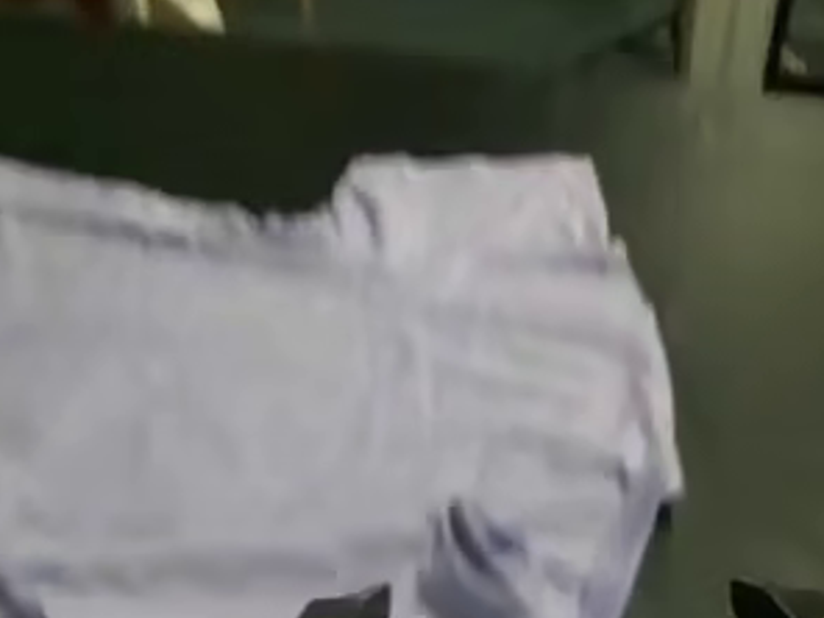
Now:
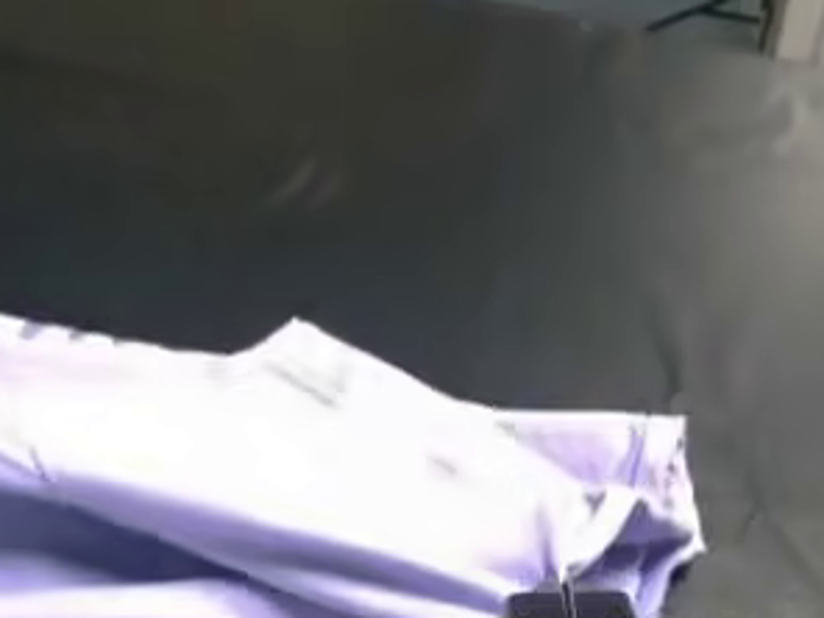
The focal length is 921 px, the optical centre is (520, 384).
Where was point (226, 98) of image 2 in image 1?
[249, 160]
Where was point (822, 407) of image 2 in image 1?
[742, 343]
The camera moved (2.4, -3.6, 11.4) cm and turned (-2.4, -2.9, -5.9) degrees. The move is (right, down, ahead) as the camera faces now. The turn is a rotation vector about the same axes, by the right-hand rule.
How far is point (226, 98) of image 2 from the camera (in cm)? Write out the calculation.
Same point in image 1: (249, 160)
Lens distortion: small
With the camera's turn undone = (249, 160) rotated by (2.4, 2.9, 5.9) degrees = (322, 98)
Shift in x = 322 - 226 = 96 px
Pixels from centre = 322 - 520 = -198 px
Depth = (focal length * move right - pixels from centre * move ahead) / shift = (921 * 2.4 - (-198) * 11.4) / 96 = (2210.4 - (-2257.2)) / 96 = 4467.6 / 96 = 46.5 cm
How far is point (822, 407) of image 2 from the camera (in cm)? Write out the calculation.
Same point in image 1: (742, 343)
Lens distortion: small
With the camera's turn undone = (742, 343) rotated by (2.4, 2.9, 5.9) degrees = (798, 329)
Shift in y = 329 - 407 = -78 px
Pixels from centre = 329 - 384 = -55 px
Depth = (focal length * move down - pixels from centre * move ahead) / shift = (921 * (-3.6) - (-55) * 11.4) / (-78) = (-3315.6 - (-627)) / (-78) = -2688.6 / (-78) = 34.5 cm
